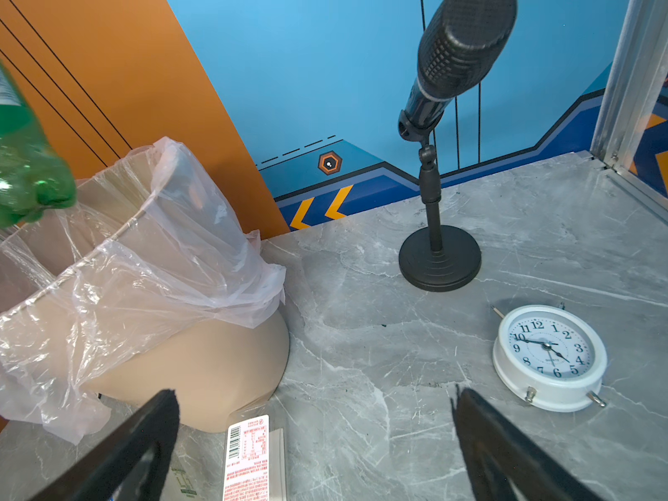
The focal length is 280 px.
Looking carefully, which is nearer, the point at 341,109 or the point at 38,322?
the point at 38,322

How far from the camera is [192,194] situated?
0.810 feet

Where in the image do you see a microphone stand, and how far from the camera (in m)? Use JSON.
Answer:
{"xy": [438, 260], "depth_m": 0.420}

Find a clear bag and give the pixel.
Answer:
(184, 242)

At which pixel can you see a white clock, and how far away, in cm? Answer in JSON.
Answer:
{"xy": [548, 355], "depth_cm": 28.8}

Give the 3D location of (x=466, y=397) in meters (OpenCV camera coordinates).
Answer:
(0.041, 0.043, 0.092)

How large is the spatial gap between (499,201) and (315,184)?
0.322 m

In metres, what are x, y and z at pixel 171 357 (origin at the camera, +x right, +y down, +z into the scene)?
(-0.152, 0.093, 0.255)

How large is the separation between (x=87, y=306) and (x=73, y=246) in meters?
0.209

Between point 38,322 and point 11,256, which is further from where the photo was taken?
point 11,256

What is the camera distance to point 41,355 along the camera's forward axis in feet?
0.560

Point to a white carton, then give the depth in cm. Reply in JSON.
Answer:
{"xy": [254, 455], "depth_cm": 30.1}

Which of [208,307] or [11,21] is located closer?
[208,307]

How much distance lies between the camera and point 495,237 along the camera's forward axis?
1.438 feet

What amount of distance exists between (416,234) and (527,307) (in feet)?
0.623

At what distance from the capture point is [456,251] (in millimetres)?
421

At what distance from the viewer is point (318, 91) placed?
0.444 m

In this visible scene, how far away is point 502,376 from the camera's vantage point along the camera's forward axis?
1.009 ft

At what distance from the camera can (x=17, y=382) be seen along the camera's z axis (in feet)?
0.547

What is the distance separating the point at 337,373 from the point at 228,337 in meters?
0.156

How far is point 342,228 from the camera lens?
56.3 cm
